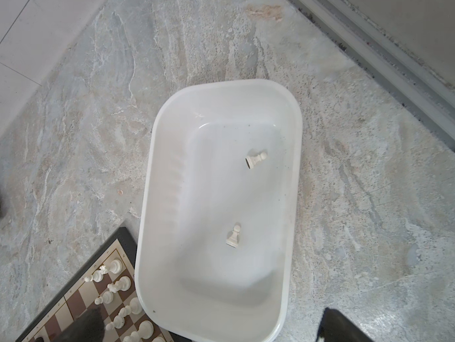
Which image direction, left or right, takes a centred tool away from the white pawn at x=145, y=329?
right

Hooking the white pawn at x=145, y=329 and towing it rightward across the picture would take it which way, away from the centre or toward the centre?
toward the centre

